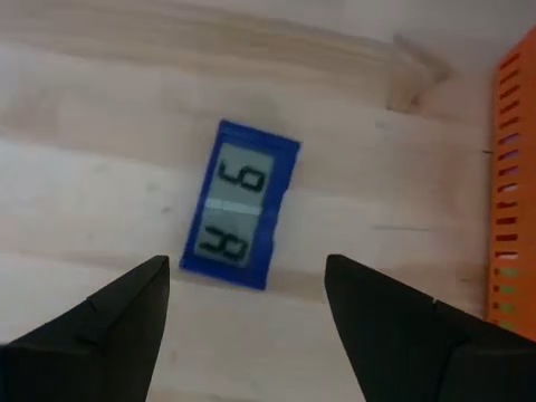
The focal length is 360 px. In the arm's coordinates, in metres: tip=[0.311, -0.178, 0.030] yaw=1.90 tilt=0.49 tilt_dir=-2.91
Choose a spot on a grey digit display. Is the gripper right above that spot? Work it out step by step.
Grey digit display: at (245, 165)
Where the gripper would land: (240, 264)
Offset right in the picture ≈ 0.002 m
Offset up in the picture ≈ 0.039 m
Picture right, in the arm's axes = (cos(yaw), sin(yaw)) = (cos(1.90), sin(1.90)) = (-0.323, 0.946)
Picture up, in the arm's axes = (-sin(yaw), cos(yaw)) = (-0.946, -0.323)
Move = offset right * picture right + offset up * picture up = 0.002 * (-0.323, 0.946) + 0.039 * (-0.946, -0.323) = (-0.038, -0.011) m
Goal = tip + move = (0.311, -0.178) + (-0.038, -0.011) = (0.273, -0.189) m
Length of the move = sqrt((-0.038)^2 + (-0.011)^2) = 0.040 m
Lined up (within 0.02 m)? 0.040 >= 0.02, so no
